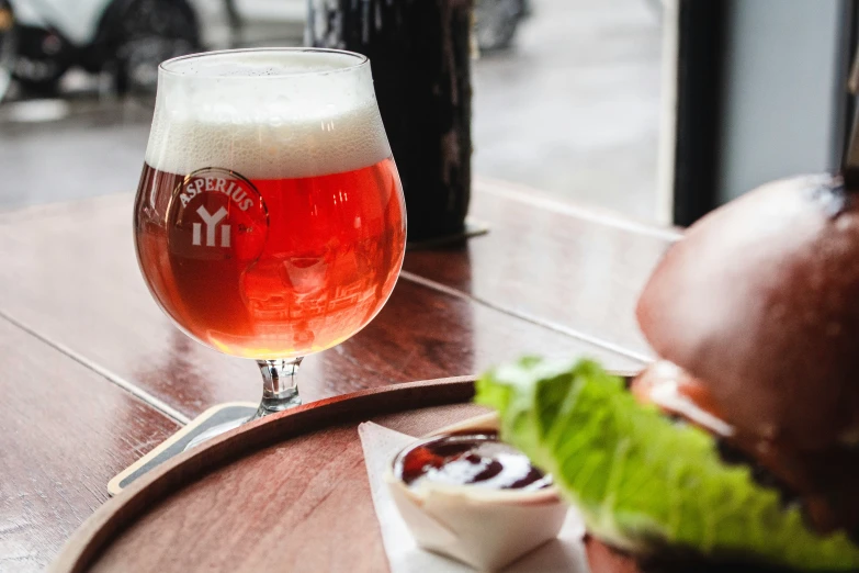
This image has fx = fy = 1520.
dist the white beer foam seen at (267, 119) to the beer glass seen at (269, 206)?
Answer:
1.2 in
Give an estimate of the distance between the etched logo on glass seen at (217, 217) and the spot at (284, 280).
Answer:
1.3 in
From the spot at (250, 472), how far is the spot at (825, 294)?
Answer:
8.2 in
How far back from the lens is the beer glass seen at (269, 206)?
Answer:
20.8 in
